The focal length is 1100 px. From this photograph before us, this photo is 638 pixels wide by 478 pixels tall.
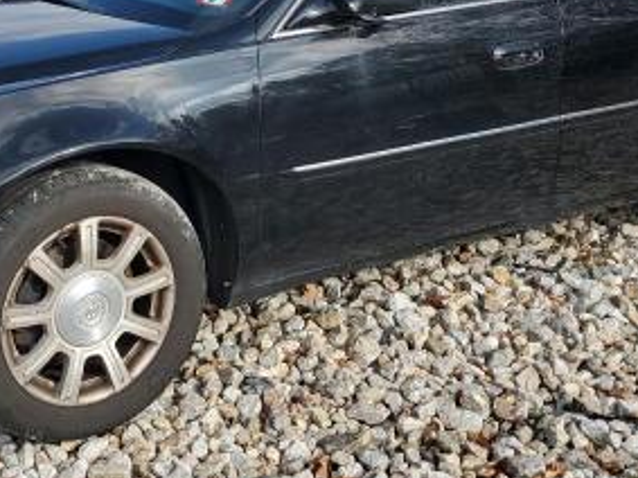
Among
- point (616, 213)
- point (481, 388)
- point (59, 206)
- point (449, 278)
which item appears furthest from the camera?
point (616, 213)

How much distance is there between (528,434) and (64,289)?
1.39 meters

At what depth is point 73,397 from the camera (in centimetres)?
299

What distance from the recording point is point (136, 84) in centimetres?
295

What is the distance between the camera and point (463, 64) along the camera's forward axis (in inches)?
141

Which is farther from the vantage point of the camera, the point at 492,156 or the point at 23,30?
the point at 492,156

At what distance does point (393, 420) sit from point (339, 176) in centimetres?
74

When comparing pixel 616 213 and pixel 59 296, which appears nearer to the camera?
pixel 59 296

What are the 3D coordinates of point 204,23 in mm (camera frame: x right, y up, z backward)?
(-339, 635, -3187)

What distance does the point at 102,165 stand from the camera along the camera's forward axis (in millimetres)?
2952

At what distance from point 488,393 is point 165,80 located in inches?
54.9

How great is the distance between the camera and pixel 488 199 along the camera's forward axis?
3.83 metres

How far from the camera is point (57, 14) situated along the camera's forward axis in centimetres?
333

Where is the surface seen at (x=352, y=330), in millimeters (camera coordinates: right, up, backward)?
(112, -308, -3796)

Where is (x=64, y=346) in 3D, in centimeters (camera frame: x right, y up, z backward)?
(-69, -29, -295)

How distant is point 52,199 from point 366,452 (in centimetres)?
111

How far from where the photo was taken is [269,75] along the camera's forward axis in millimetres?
3164

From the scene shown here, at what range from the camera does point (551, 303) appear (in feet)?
13.5

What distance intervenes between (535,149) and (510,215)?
0.25 m

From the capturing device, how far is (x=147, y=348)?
3.11m

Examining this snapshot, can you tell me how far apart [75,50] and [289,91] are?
636 millimetres

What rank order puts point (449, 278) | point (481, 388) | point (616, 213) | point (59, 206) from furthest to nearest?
point (616, 213), point (449, 278), point (481, 388), point (59, 206)

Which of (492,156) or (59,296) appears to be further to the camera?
(492,156)
